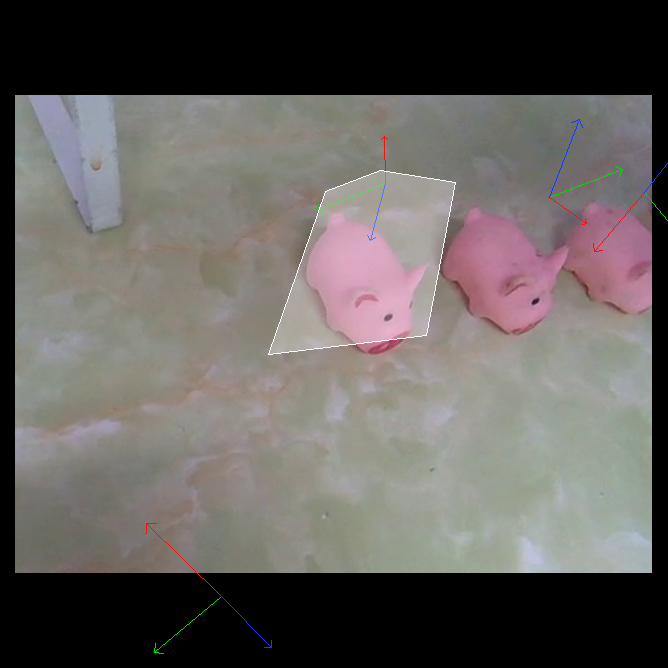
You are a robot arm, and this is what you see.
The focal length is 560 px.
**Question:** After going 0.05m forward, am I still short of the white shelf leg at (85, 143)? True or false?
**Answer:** true

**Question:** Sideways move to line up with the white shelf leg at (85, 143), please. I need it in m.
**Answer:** left by 0.052

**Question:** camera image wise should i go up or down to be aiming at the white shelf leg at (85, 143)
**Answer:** up

